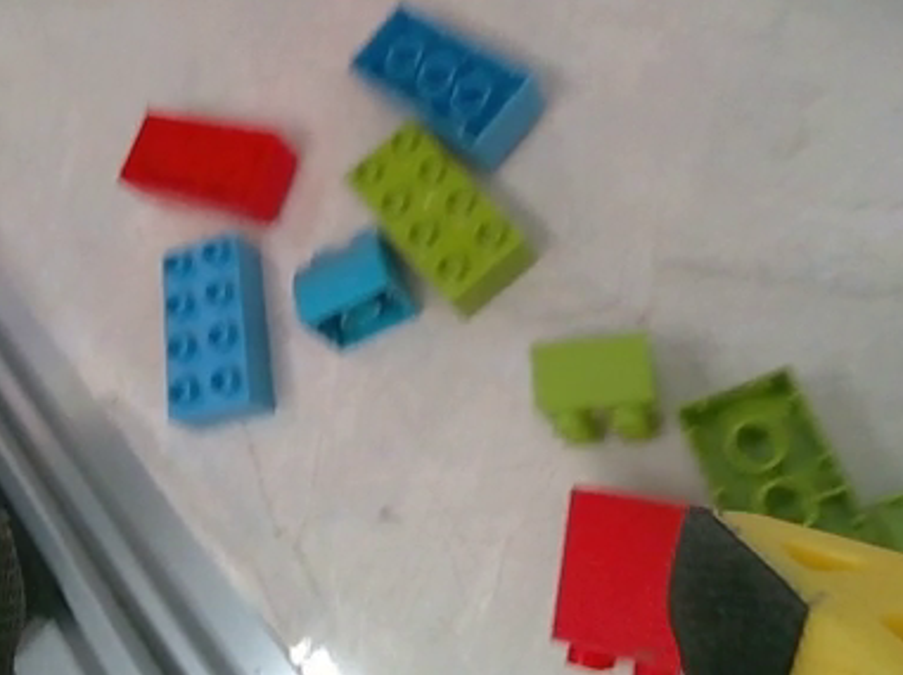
For the blue lego seen at (351, 294) and the blue brick seen at (468, 93), the object closer to the fingertips of the gripper is the blue lego.
Looking at the lime brick seen at (437, 216), you'd find the gripper off to the left in this shot.
The blue brick seen at (468, 93) is the target; the vertical direction the lime brick seen at (437, 216) needs to travel in the image is up.
